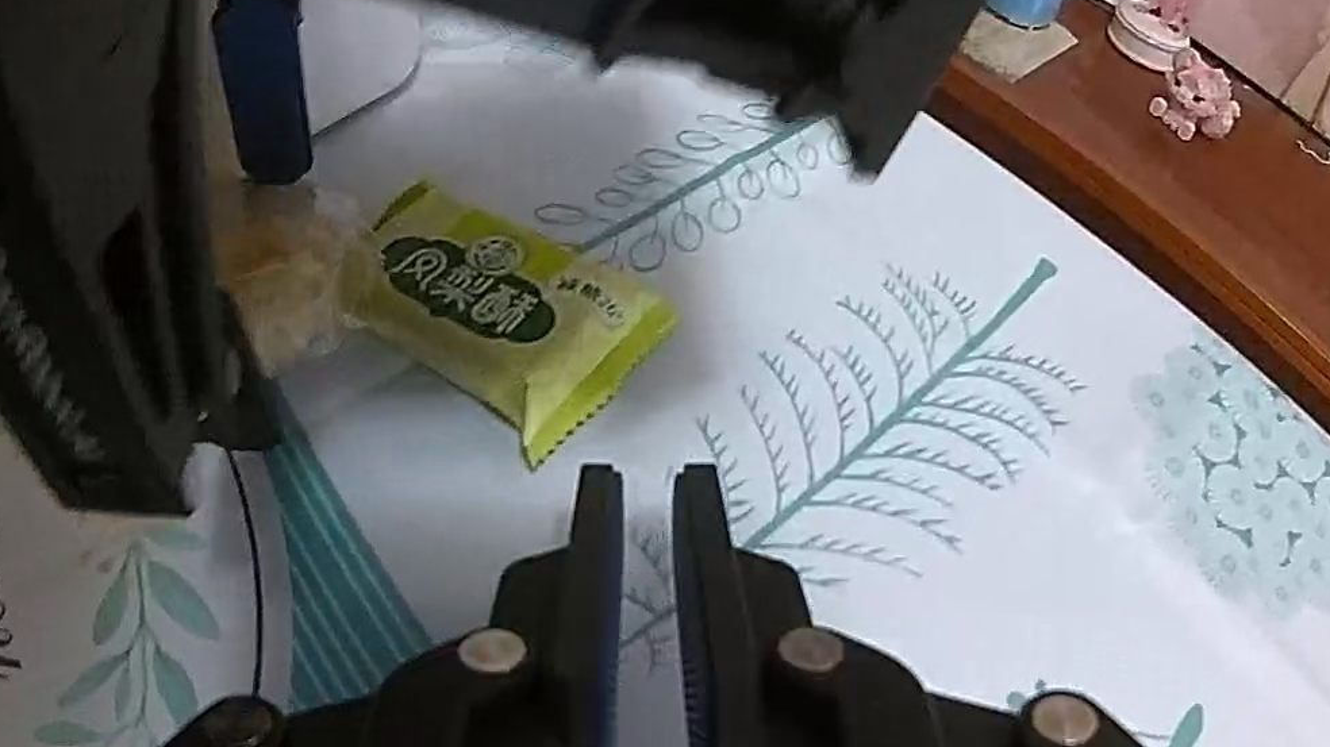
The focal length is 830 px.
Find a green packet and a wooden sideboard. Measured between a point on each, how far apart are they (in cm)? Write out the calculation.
Green packet: at (508, 314), depth ≈ 17.8 cm
Wooden sideboard: at (1245, 228), depth ≈ 65.0 cm
Gap in the image plane ≈ 61.9 cm
Depth gap = 65.0 − 17.8 = 47.2 cm
Total distance = √(gap in the image plane² + depth gap²) = √(61.9² + 47.2²) = 77.8 cm
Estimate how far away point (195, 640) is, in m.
0.13
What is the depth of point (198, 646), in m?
0.13
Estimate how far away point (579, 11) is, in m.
0.07
